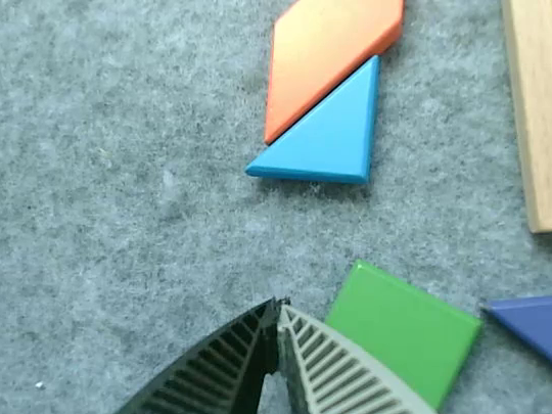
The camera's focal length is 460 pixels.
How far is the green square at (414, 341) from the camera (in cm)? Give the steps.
Actual span ≈ 3.5 cm
Edges: (334, 301), (460, 365)
Apparent span = √((460 - 334)² + (365 - 301)²) = 141 px
Distance from the camera = focal length · actual span / apparent span = 460 · 3.5 / 141 = 11.4 cm
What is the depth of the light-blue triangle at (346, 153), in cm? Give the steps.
Actual span ≈ 2.5 cm
Edges: (309, 111), (368, 178)
Apparent span = √((368 - 309)² + (178 - 111)²) = 89 px
Distance from the camera = focal length · actual span / apparent span = 460 · 2.5 / 89 = 12.9 cm
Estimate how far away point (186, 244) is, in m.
0.139
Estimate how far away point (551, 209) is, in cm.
11.4
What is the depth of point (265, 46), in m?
0.138
